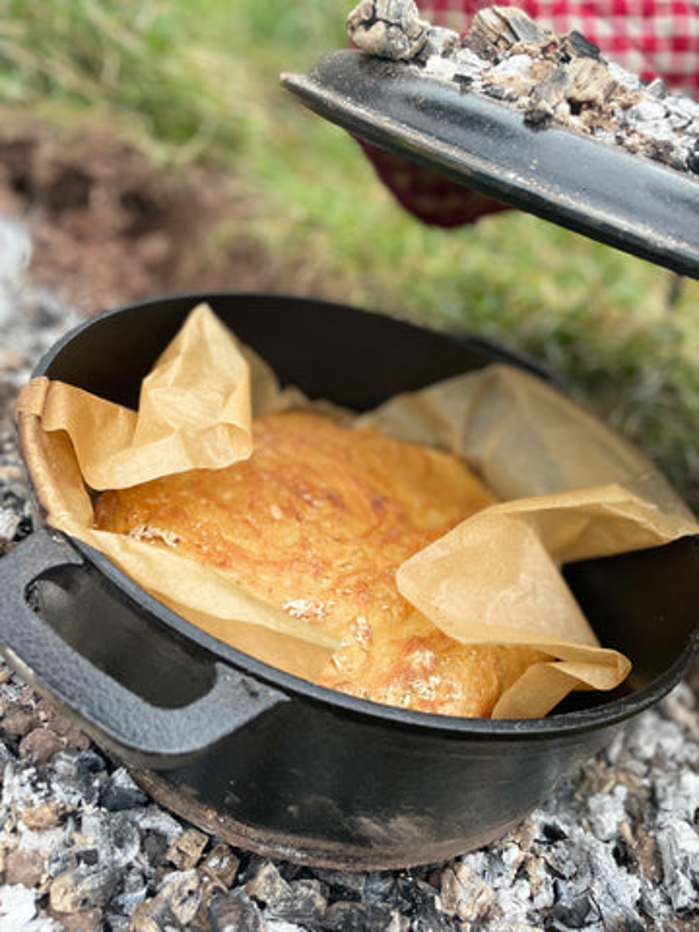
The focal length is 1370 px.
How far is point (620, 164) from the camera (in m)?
0.548
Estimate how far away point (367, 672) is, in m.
0.607
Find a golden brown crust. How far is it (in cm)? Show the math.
Position in the image: (332, 548)
Edge pixels: (197, 470), (519, 672)
Apparent size = √((519 - 197)² + (672 - 470)²) = 380 px
True size ≈ 18.0 cm
Distance = focal length · true size / apparent size = 1370 · 18.0 / 380 = 64.9 cm
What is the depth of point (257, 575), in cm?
62.0
